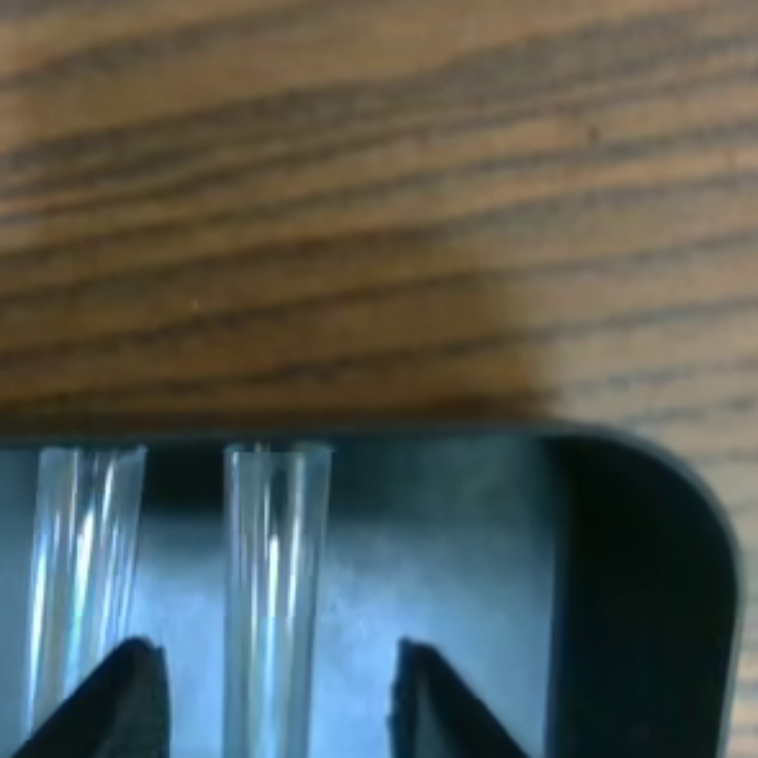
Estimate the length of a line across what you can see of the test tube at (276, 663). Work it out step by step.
Actual size ≈ 1.5 cm
Edges: (224, 663), (309, 664)
Size in the image = √((309 − 224)² + (664 − 663)²) = 85 px
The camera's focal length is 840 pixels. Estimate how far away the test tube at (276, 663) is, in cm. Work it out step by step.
Depth = focal length × actual size ÷ size in the image = 840 × 1.5 ÷ 85 = 14.8 cm
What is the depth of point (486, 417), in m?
0.141
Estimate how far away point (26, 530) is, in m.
0.149
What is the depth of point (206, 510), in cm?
14.6
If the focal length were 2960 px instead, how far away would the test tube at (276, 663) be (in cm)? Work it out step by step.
Depth = focal length × actual size ÷ size in the image = 2960 × 1.5 ÷ 85 = 52.2 cm
